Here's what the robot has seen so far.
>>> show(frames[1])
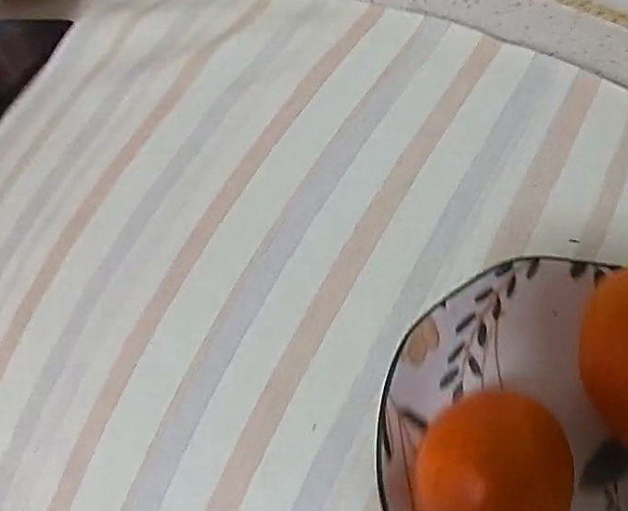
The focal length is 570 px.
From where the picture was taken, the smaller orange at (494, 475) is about 6 inches away.
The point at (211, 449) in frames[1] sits 10 inches from the camera.
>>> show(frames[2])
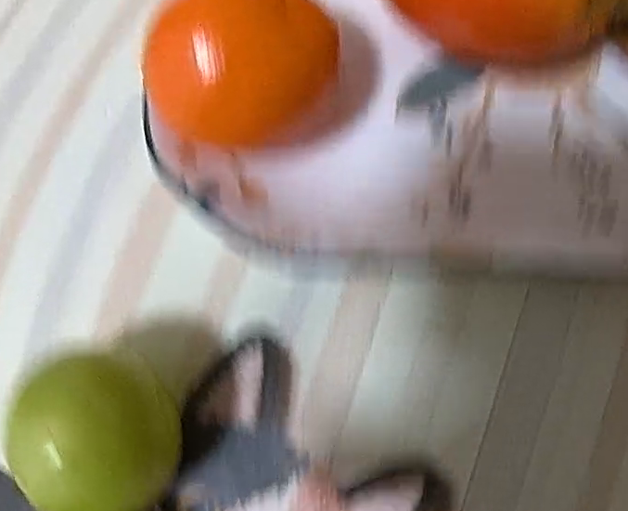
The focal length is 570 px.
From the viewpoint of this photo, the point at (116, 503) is 6 inches away.
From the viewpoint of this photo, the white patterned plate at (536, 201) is 7 inches away.
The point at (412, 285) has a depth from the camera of 7 inches.
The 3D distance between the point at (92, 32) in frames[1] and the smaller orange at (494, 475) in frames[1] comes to 17 inches.
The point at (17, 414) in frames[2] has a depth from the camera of 6 inches.
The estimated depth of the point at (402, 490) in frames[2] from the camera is 7 inches.
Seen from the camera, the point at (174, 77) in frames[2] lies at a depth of 6 inches.
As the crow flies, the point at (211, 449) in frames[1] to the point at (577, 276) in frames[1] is 7 inches.
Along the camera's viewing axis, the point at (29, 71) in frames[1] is 16 inches out.
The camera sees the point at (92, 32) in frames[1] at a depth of 16 inches.
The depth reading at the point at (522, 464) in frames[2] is 7 inches.
